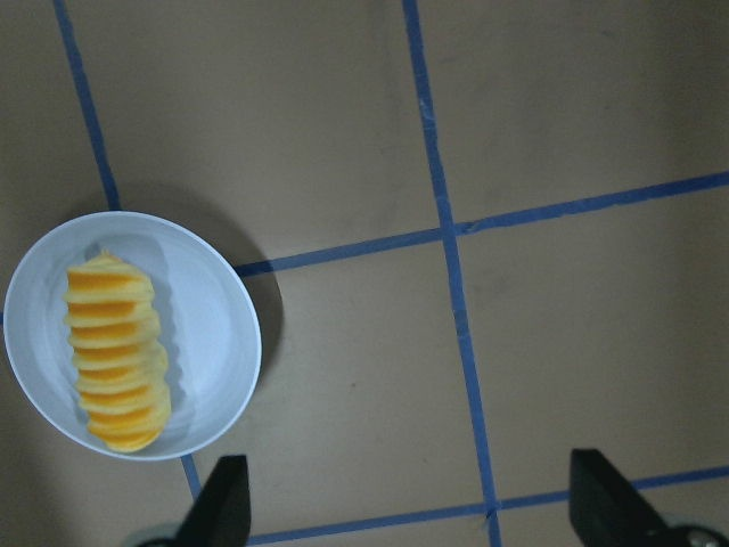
range to the spot at (120, 223) (mm):
391
camera-to-spot at (657, 301) distance (mm):
402
closer to camera (the spot at (246, 42) vs the spot at (112, 481)):
spot at (246, 42)
